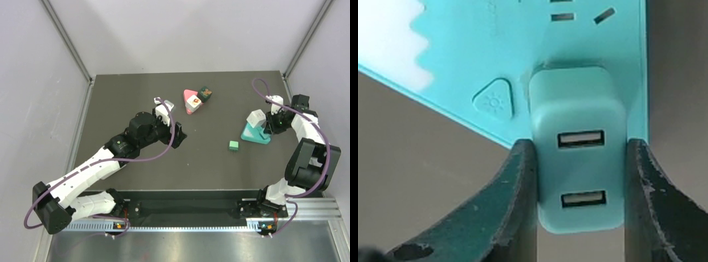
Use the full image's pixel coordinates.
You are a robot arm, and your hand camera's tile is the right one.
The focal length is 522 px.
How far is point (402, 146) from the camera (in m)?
0.229
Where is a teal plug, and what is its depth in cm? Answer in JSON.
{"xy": [576, 109], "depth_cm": 13.7}
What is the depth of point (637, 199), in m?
0.104
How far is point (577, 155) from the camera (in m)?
0.140
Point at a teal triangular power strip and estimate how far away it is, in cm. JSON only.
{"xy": [442, 45], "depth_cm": 16.9}
